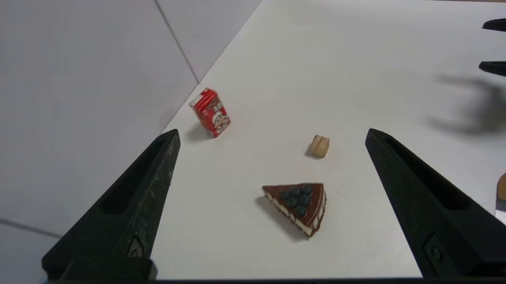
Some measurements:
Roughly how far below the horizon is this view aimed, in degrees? 54
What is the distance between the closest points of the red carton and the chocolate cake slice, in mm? 161
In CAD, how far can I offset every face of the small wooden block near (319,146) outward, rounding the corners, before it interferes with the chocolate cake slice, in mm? 68
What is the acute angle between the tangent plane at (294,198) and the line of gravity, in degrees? 87
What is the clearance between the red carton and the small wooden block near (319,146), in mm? 168
